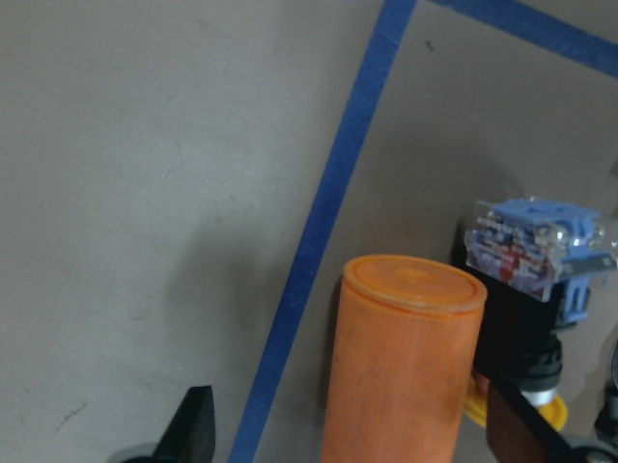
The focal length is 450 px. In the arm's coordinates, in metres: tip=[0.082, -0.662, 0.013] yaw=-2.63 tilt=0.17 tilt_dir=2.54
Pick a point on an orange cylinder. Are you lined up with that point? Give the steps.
Orange cylinder: at (410, 311)
Spot straight below the gripper: (346, 393)
Offset right in the image ≈ 0.015 m
Offset up in the image ≈ 0.043 m
Image right, in the arm's axes = (cos(yaw), sin(yaw)) = (cos(-2.63), sin(-2.63)) = (-0.872, -0.490)
Image up, in the arm's axes = (-sin(yaw), cos(yaw)) = (0.490, -0.872)
Move = offset right · image right + offset up · image up = 0.015 · (-0.872, -0.490) + 0.043 · (0.490, -0.872) = (0.008, -0.045) m
Target = tip + move = (0.082, -0.662) + (0.008, -0.045) = (0.090, -0.707) m
Length of the move = √(0.008² + (-0.045)²) = 0.046 m
Lined up (within 0.02 m)? 0.046 ≥ 0.02, so no
